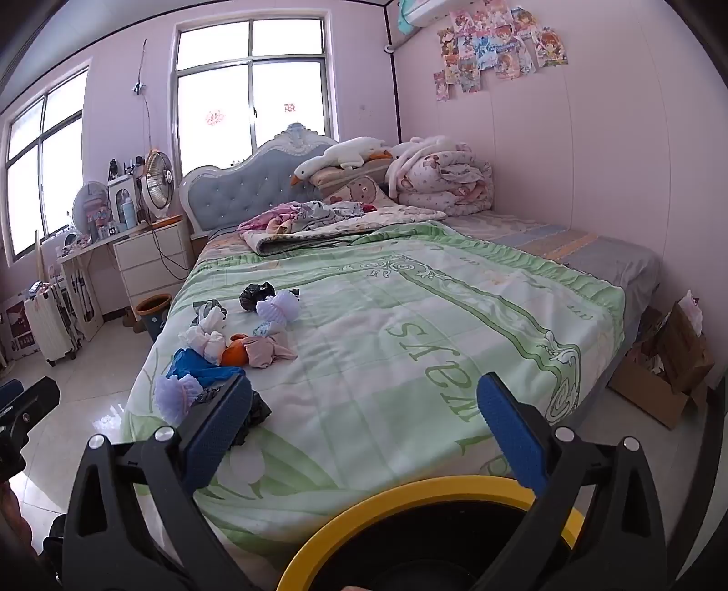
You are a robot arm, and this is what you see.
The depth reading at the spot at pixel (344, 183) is 5.8 feet.
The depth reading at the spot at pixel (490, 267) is 2.4 feet.
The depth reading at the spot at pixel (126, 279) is 5.0 feet.
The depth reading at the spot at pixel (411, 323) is 1.5 feet.
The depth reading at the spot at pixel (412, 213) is 4.5 feet.
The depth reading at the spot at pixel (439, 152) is 4.8 feet.
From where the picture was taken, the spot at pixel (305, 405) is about 1.0 feet away.
